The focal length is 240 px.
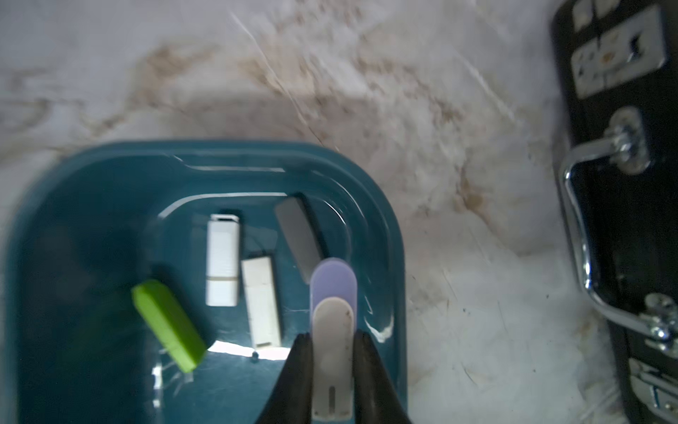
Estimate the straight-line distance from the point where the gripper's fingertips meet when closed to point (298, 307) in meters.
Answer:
0.07

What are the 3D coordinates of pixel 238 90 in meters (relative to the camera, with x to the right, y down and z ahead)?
(-0.065, -0.076, 0.162)

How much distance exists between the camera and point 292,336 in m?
0.16

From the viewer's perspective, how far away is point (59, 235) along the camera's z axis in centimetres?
9.8

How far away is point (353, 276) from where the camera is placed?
0.295 feet

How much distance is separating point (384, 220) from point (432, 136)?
0.327ft

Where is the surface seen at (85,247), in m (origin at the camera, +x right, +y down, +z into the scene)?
(-0.116, 0.016, 0.110)

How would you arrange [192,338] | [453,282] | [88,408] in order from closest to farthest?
[88,408], [192,338], [453,282]

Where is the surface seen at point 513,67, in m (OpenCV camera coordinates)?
(0.131, -0.097, 0.173)

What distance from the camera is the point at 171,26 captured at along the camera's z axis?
0.523 feet

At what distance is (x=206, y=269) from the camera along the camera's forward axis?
0.16m

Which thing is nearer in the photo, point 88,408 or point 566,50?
point 88,408

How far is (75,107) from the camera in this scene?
0.16 meters

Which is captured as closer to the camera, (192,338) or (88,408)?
(88,408)

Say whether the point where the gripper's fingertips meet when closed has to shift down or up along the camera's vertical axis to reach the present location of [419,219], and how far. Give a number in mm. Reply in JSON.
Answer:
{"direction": "up", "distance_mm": 45}

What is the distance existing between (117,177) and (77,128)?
0.10 meters

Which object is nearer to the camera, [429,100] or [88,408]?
[88,408]

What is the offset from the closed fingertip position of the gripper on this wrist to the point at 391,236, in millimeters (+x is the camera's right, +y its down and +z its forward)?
(24, -40, 6)

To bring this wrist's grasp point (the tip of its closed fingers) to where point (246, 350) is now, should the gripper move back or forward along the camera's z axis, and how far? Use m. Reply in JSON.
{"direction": "forward", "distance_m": 0.065}

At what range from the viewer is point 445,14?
0.17 m

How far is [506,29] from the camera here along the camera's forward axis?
172 mm

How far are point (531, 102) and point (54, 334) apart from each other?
0.976 feet

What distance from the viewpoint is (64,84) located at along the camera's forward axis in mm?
156

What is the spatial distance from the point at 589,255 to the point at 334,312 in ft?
0.64

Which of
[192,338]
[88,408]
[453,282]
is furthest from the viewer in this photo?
[453,282]

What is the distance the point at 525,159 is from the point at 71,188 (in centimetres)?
26.1

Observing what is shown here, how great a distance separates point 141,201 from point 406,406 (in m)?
0.17
